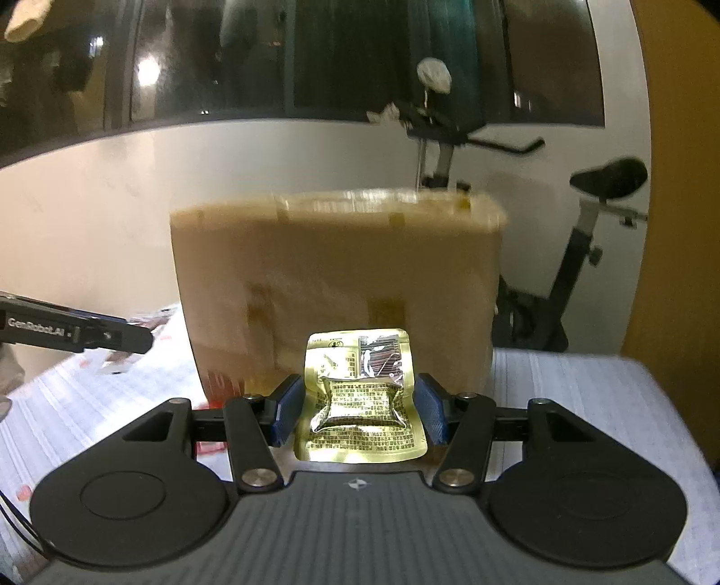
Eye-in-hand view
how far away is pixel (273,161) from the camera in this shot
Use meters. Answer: approx. 1.199 m
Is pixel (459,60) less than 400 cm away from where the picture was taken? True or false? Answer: true
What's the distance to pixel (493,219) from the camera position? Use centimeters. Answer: approx. 19.3 cm
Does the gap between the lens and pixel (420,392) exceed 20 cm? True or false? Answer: false
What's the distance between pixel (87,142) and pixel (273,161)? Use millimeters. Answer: approx. 743 mm
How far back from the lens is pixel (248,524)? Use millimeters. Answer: approx. 43 mm
